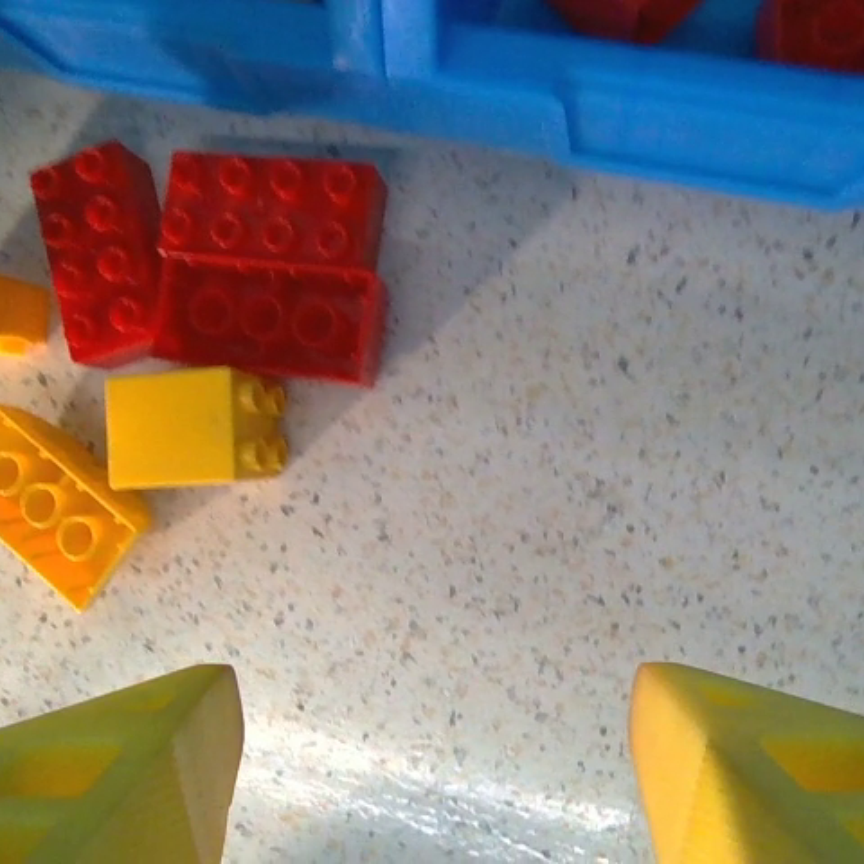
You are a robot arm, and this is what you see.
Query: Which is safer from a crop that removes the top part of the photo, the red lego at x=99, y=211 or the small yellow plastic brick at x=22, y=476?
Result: the small yellow plastic brick
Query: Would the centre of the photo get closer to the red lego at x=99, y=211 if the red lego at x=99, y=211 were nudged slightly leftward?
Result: no
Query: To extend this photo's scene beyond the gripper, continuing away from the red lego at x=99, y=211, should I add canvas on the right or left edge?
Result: right
